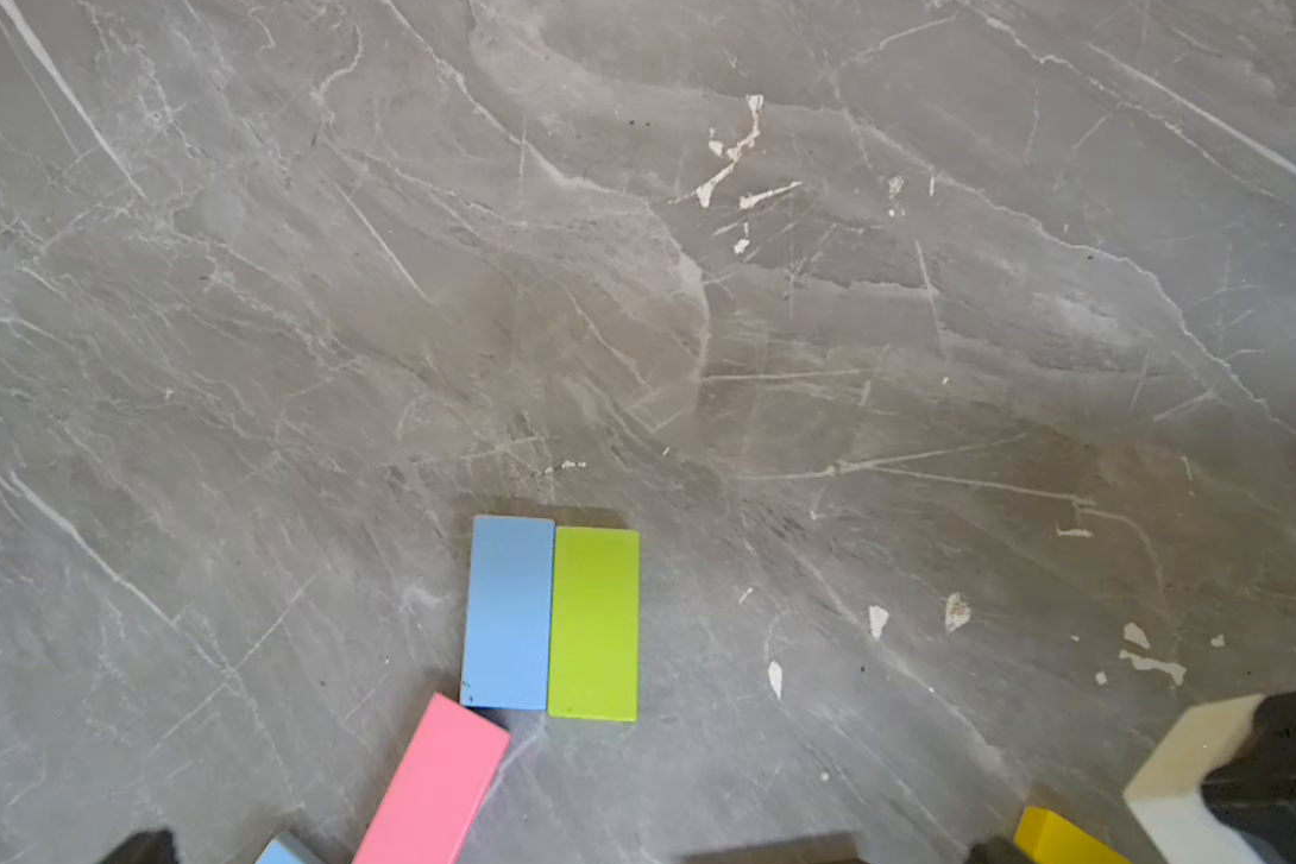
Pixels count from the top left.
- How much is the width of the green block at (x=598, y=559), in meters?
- 0.030 meters.
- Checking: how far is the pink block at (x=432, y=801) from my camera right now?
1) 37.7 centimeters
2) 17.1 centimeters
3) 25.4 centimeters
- 3)
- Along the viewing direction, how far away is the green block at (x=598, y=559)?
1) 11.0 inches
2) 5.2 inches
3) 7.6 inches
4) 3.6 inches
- 1)
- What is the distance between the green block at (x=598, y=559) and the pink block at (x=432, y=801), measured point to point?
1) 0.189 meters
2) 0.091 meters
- 2)
